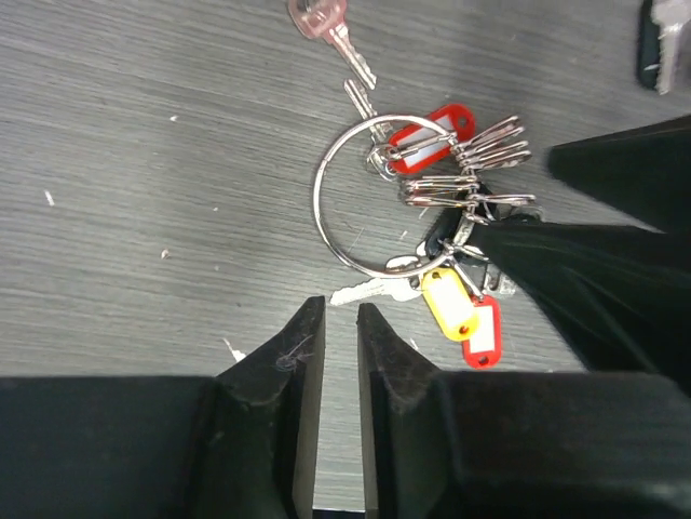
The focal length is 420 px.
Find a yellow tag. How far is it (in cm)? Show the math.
Position in the image: (445, 294)
Edge pixels: (433, 313), (468, 295)
Apparent size = √((468 − 433)² + (313 − 295)²) = 39 px
Physical size ≈ 2.2 cm
Distance = focal length × physical size ÷ apparent size = 420 × 2.2 ÷ 39 = 23.7 cm
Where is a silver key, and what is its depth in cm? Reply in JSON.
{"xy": [671, 24], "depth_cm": 21.2}
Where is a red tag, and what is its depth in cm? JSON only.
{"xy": [455, 118], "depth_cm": 21.3}
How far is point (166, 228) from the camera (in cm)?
20.8
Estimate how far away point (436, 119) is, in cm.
21.1
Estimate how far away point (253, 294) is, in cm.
22.4
